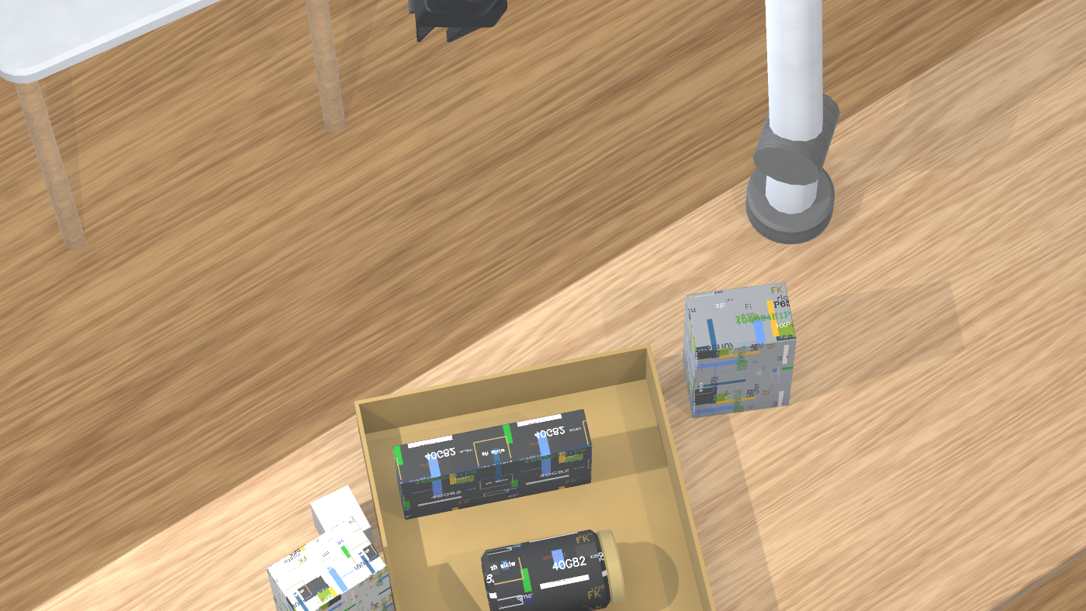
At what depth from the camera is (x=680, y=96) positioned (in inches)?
176.64

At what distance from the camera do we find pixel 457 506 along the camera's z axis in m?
3.329

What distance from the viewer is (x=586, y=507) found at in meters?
3.335

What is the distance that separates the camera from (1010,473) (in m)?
3.347

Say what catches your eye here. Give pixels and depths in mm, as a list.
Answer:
- box [493,464]: 3245 mm

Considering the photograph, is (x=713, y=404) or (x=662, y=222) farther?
(x=662, y=222)

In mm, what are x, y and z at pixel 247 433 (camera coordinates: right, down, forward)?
(-377, 164, 4274)

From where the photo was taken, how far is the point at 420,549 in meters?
3.318

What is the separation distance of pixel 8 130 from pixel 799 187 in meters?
1.465

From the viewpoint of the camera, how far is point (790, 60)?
3.177m

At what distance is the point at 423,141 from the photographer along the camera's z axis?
4.463 meters

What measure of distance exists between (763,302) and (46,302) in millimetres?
1395

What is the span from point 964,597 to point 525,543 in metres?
0.437

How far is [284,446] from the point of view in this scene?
4265 mm

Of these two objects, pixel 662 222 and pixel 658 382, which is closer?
pixel 658 382

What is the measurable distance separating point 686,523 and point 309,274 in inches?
47.78

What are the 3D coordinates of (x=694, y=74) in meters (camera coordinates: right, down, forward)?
(0.204, -0.310, 4.501)
